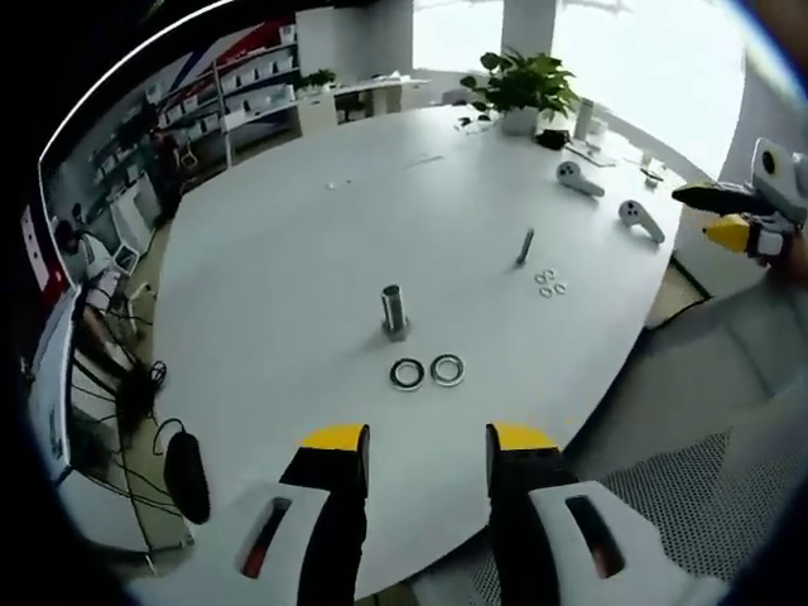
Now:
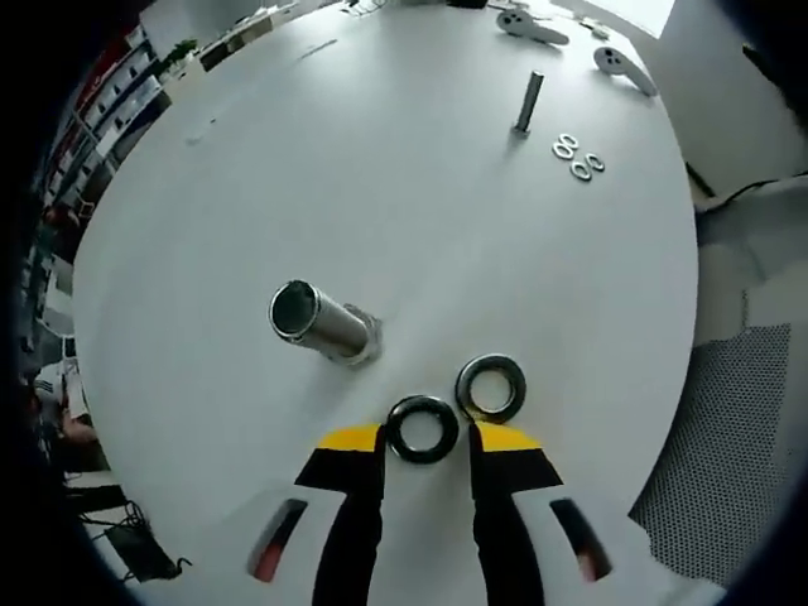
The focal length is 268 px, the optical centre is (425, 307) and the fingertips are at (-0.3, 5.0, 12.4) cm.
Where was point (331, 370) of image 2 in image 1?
[379, 337]
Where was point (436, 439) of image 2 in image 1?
[413, 380]
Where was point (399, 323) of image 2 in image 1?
[418, 330]
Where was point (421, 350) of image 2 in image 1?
[423, 343]
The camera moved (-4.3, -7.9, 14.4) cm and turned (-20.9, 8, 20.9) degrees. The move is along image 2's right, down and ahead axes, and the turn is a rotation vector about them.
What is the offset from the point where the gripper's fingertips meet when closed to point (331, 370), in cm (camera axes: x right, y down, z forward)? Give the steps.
Same point in image 1: (379, 337)
Lens distortion: small
Without the rotation = (379, 337) rotated by (20.9, -8, -20.9) degrees = (335, 262)
Disparity in y = 262 − 370 = -108 px
Pixels from centre = 262 − 307 = -45 px
Depth = (focal length × move down − pixels from centre × move ahead) / disparity = (268 × (-7.9) − (-45) × 14.4) / (-108) = (-2117.2 − (-648)) / (-108) = -1469.2 / (-108) = 13.6 cm
Right of the camera ≈ -5.1 cm
Down from the camera ≈ 3.4 cm
Offset = (right, down, depth) − fingertips = (-5.1, 3.4, 13.6) − (-0.3, 5.0, 12.4) = (-4.8, -1.6, 1.2) cm
Would the fingertips close on that exact spot? maybe
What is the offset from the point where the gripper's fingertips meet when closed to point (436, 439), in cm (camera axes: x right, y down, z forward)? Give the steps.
Same point in image 1: (413, 380)
Lens distortion: small
Without the rotation = (413, 380) rotated by (20.9, -8, -20.9) degrees = (385, 289)
Disparity in y = 289 − 439 = -150 px
Pixels from centre = 289 − 307 = -18 px
Depth = (focal length × move down − pixels from centre × move ahead) / disparity = (268 × (-7.9) − (-18) × 14.4) / (-150) = (-2117.2 − (-259.2)) / (-150) = -1858 / (-150) = 12.4 cm
Right of the camera ≈ 0.6 cm
Down from the camera ≈ 6.7 cm
Offset = (right, down, depth) − fingertips = (0.6, 6.7, 12.4) − (-0.3, 5.0, 12.4) = (0.9, 1.7, 0.0) cm
Would the fingertips close on that exact spot? maybe
